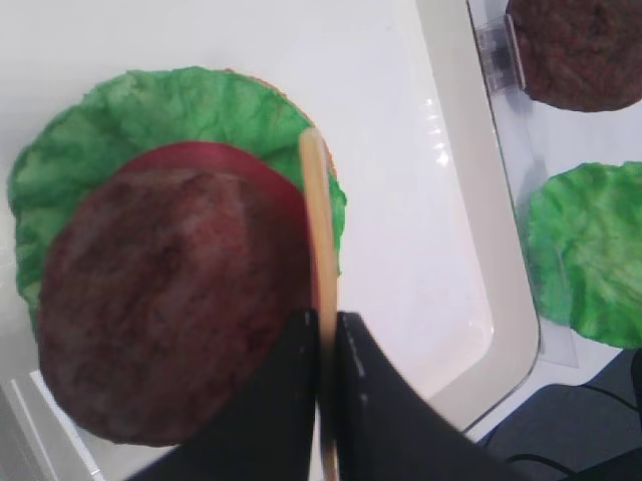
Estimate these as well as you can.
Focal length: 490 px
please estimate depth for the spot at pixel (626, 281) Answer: Somewhere near 29 centimetres.
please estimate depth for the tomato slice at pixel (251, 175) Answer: Somewhere near 16 centimetres.
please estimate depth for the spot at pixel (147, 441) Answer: Somewhere near 15 centimetres.
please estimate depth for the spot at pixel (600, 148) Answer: Somewhere near 35 centimetres.
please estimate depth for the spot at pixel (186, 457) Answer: Somewhere near 6 centimetres.
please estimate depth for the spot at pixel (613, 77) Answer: Somewhere near 25 centimetres.
